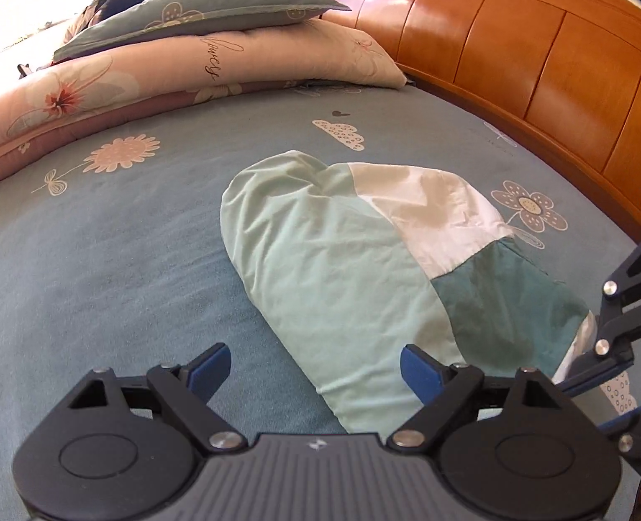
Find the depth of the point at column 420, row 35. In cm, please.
82.6 cm
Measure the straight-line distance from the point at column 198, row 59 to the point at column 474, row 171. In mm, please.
583 mm
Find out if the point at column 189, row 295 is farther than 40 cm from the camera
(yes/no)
no
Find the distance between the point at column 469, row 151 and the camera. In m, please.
0.523 m
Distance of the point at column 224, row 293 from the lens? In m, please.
0.264 m
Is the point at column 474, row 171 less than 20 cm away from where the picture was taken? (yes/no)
no
